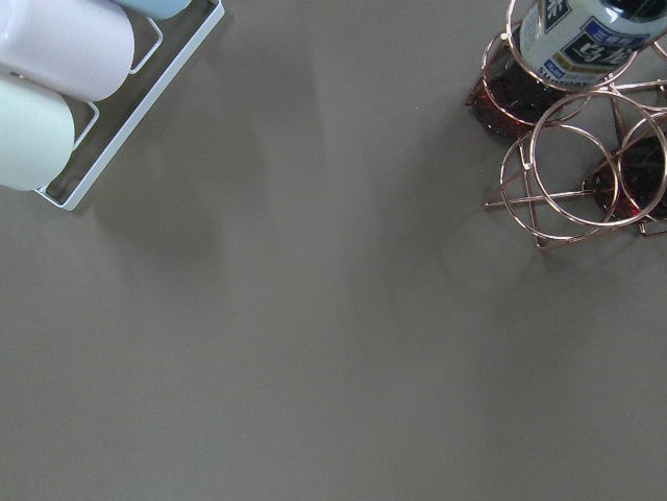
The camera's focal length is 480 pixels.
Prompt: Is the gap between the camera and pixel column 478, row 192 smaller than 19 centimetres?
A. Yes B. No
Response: B.

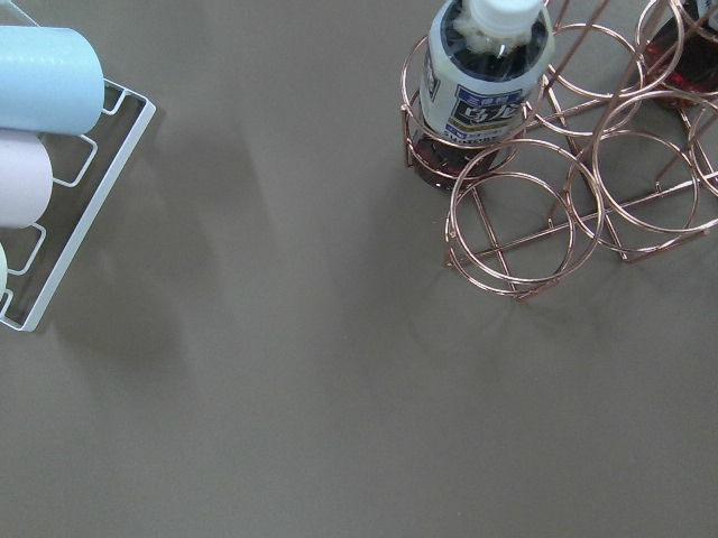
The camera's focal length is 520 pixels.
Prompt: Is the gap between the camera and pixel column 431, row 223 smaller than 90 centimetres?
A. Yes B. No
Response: A.

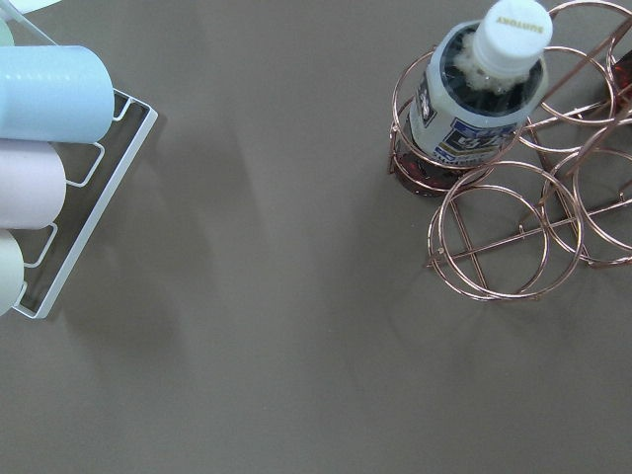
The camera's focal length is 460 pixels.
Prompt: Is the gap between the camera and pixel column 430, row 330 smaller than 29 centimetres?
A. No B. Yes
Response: A.

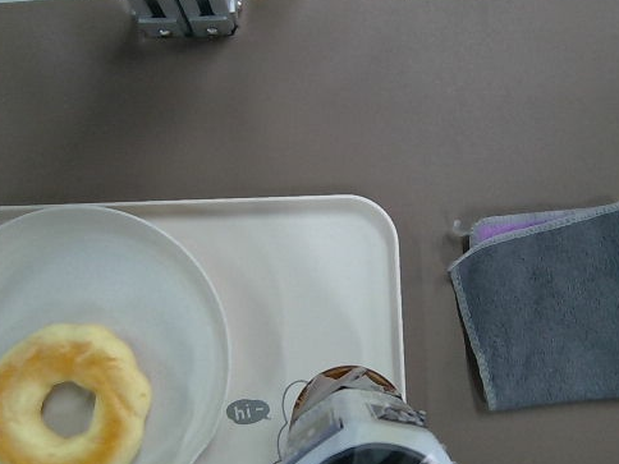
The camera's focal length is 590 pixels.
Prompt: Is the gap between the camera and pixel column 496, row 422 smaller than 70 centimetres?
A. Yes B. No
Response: A.

